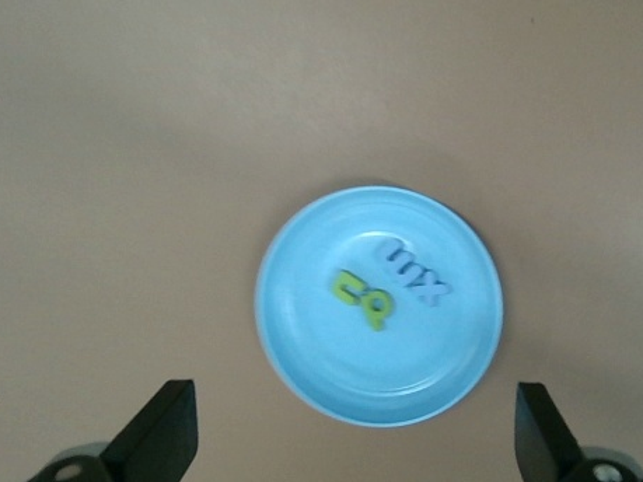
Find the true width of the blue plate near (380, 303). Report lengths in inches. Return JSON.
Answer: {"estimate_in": 7.9}
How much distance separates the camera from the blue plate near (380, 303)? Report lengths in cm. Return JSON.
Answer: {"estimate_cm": 46.0}
